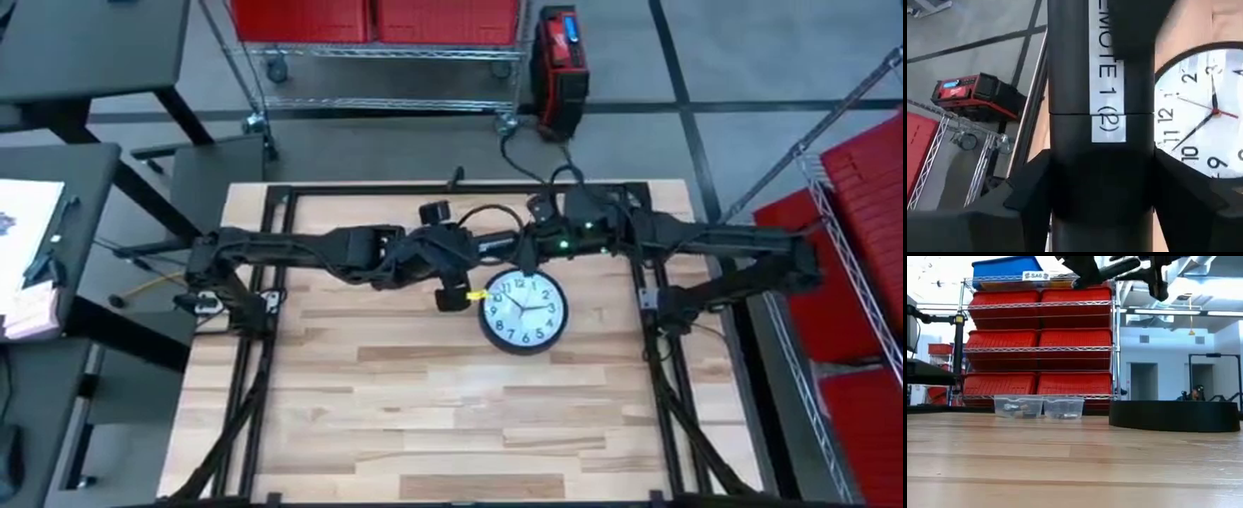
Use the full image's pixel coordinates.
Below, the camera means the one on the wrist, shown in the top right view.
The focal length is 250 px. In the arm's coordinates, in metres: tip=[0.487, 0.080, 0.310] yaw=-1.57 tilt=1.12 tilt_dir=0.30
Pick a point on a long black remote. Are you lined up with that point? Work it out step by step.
Long black remote: pixel (1096, 95)
Spot straight below the gripper: (1102, 163)
Offset right in the image: about 0.016 m (as if seen from straight overhead; perspective puts the point's pixel left of the landing spot)
Offset up in the image: about 0.006 m
Image right, in the arm's axes = (cos(yaw), sin(yaw)) = (cos(-1.57), sin(-1.57)) = (0.001, -1.000)
Image up, in the arm's axes = (-sin(yaw), cos(yaw)) = (1.000, 0.001)
Move = offset right * image right + offset up * image up = 0.016 * (0.001, -1.000) + 0.006 * (1.000, 0.001) = (0.006, -0.016) m
New position = tip + move = (0.487, 0.080) + (0.006, -0.016) = (0.493, 0.064) m
Distance to move = sqrt(0.006^2 + (-0.016)^2) = 0.017 m
Lined up (within 0.02 m)? 0.017 < 0.02, so yes
